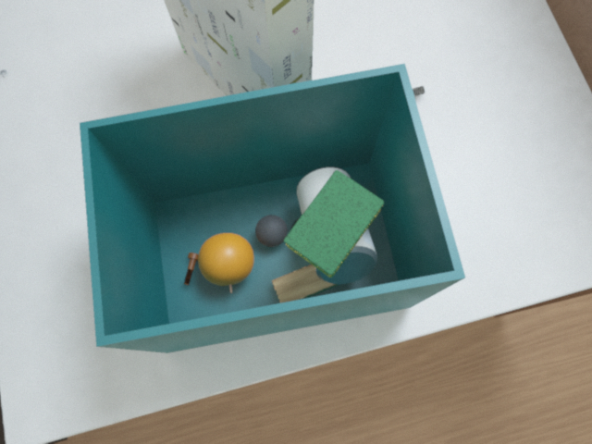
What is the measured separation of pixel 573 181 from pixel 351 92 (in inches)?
14.16

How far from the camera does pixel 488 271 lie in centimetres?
63.5

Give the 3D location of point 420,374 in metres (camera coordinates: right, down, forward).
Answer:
(0.291, 0.356, 1.200)

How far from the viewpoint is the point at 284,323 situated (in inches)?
20.03

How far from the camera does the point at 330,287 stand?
61.7cm

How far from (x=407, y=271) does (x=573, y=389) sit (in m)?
0.863

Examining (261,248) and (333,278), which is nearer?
(333,278)

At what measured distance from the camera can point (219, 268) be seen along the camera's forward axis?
57.5 cm

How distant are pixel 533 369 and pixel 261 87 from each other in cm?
99.6

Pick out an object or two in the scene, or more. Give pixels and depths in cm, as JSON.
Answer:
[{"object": "bolt", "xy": [191, 266], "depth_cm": 62.7}, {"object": "ball", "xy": [271, 230], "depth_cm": 60.9}, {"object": "sponge", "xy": [333, 223], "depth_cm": 48.0}]

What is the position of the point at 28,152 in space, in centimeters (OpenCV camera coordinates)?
(-36.7, -9.6, 68.8)

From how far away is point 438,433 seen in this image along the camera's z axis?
1.165 metres

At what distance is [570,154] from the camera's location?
2.215 feet

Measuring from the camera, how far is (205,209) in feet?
2.160

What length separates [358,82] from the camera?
0.469 meters

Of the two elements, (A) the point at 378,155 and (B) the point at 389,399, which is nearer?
(A) the point at 378,155

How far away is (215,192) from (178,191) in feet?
0.164

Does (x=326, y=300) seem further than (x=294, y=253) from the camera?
No
